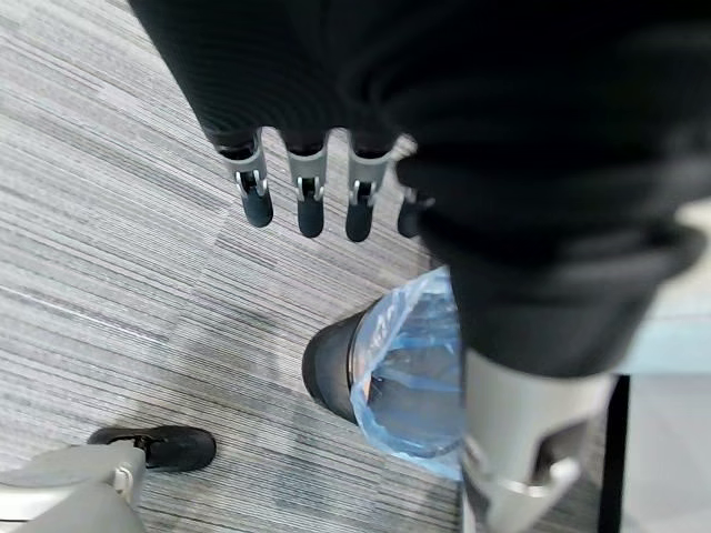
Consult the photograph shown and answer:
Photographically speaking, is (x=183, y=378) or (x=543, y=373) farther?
(x=183, y=378)

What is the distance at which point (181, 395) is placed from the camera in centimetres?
53.6

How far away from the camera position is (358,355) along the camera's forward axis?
43.1 cm

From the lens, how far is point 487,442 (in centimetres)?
7.5

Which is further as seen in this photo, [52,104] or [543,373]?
[52,104]

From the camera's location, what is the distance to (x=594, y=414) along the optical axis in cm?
6.5

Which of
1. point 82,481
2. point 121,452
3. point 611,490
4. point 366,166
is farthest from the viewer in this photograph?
point 611,490

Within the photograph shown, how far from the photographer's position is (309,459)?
59.6 cm

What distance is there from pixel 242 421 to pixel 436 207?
0.591 m

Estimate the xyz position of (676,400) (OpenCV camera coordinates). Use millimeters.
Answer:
(745, 271, 826)

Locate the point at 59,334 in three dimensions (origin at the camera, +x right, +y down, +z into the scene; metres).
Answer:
(-0.429, 0.067, 0.489)

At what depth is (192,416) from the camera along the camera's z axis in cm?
53.7

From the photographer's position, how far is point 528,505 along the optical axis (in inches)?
3.07

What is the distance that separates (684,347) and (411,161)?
59.5 cm

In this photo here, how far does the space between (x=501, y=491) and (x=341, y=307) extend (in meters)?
0.590

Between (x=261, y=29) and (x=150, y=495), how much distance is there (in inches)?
24.75

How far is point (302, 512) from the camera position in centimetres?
57.8

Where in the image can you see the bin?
(389, 366)
